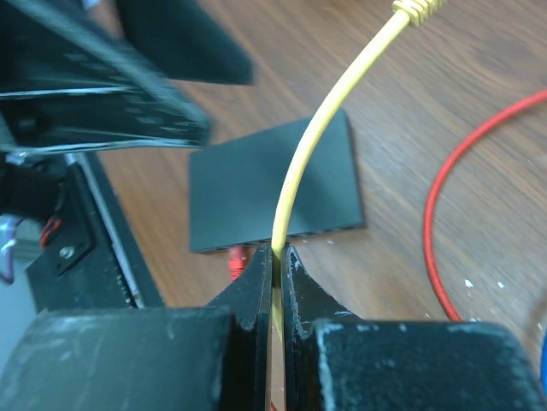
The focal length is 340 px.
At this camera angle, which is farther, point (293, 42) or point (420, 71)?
point (293, 42)

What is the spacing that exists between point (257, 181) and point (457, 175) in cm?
16.0

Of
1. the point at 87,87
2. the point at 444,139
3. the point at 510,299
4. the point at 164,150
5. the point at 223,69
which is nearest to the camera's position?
the point at 87,87

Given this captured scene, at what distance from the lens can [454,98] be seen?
0.876ft

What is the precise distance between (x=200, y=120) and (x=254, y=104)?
0.745 ft

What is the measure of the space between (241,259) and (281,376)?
0.336 ft

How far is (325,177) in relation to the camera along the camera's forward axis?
27.0cm

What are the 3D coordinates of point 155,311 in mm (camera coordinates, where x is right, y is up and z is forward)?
(-13, -10, 34)

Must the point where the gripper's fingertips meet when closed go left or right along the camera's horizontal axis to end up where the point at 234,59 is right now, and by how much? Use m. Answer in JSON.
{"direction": "left", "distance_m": 0.023}

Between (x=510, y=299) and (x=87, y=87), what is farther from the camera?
(x=510, y=299)

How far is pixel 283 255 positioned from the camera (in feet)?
0.43

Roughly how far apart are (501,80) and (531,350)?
0.19 metres

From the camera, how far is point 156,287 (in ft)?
1.14

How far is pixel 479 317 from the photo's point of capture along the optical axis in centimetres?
22.9

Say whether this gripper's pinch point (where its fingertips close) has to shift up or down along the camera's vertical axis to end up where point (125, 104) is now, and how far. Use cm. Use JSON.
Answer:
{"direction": "up", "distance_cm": 5.9}

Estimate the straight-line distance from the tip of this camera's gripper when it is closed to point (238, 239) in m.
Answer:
0.14

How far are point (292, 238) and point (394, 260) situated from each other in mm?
87

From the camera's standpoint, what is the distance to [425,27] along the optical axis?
0.950 ft

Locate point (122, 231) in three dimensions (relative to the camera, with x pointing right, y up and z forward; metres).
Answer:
(-0.183, -0.024, 0.388)

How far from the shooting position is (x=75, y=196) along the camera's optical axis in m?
0.42

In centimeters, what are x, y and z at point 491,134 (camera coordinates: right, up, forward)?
(15.9, 5.8, 25.1)

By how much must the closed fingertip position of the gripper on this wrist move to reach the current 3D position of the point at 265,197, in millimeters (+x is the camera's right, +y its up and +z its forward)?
(-11, 29, 139)

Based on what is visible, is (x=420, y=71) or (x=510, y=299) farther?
(x=420, y=71)

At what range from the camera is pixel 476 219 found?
0.795 ft

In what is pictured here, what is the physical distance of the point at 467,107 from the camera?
0.26m

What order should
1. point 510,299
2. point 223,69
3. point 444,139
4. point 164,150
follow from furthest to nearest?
point 164,150 > point 444,139 > point 510,299 > point 223,69

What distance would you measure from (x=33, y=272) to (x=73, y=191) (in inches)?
4.49
